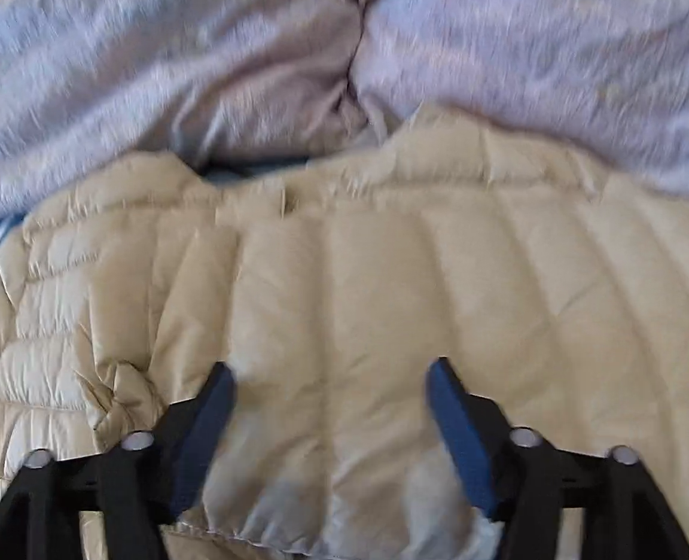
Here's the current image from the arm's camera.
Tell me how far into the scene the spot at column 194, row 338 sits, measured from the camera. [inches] 5 inches
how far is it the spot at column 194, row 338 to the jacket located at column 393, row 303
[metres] 0.08 metres
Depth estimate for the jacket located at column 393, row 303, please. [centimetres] 15 centimetres
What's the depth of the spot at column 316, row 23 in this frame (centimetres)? 21 centimetres
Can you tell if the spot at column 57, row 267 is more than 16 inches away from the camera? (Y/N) N
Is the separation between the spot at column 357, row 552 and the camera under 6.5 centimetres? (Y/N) N
